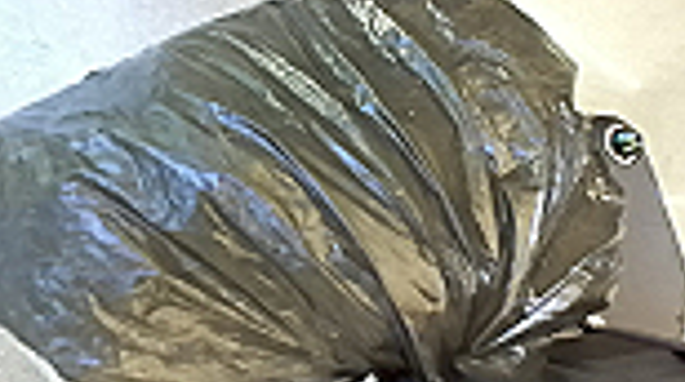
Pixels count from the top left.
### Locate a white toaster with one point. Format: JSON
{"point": null}

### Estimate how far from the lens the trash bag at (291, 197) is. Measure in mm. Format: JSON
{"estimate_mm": 134}

